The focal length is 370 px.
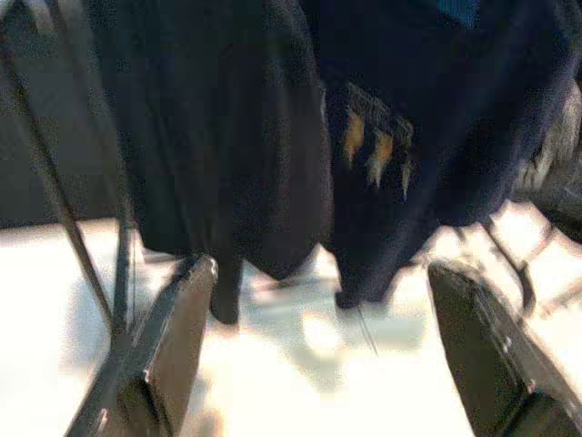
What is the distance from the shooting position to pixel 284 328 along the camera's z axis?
0.83 metres

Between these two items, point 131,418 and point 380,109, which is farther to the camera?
point 380,109

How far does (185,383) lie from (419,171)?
401 millimetres

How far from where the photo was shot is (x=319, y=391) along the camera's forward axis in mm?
767

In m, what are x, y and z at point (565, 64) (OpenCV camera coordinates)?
(0.210, -0.119, 0.285)

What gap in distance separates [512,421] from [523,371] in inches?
0.43

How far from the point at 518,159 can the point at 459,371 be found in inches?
12.87

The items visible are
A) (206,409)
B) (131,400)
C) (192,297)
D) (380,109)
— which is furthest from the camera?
(206,409)

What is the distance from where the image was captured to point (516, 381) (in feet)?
0.22

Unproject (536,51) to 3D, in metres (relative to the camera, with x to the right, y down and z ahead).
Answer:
(0.193, -0.132, 0.292)

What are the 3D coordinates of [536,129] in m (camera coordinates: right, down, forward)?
(0.216, -0.079, 0.329)

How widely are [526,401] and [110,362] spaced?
0.07 metres

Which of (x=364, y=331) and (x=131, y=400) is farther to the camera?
(x=364, y=331)

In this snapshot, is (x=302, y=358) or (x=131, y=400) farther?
(x=302, y=358)

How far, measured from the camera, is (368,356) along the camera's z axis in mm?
812

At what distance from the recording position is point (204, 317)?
10.3 centimetres

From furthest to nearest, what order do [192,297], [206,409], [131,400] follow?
[206,409] → [192,297] → [131,400]

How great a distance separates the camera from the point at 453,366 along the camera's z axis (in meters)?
0.09

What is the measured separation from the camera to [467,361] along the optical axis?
8.4 cm

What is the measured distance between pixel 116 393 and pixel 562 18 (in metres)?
0.36

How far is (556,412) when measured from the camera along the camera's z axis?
6.3 centimetres

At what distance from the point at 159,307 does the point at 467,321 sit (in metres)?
0.07

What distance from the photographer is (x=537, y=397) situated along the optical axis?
2.47 inches
